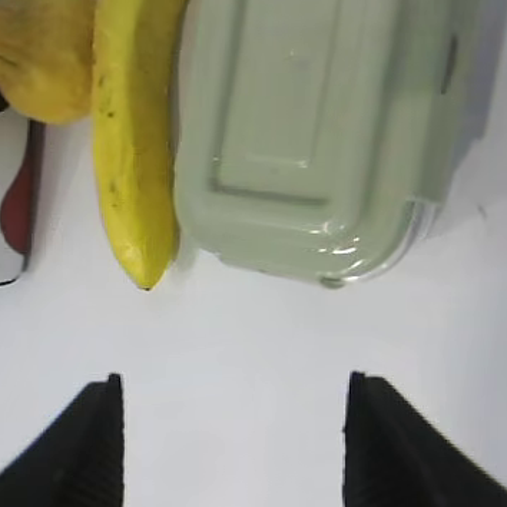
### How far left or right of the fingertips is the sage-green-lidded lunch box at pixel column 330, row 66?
Right by 36 millimeters

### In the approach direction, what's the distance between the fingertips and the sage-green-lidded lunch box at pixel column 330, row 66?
138 millimeters

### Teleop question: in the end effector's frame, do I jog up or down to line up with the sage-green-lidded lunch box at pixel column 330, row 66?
Up

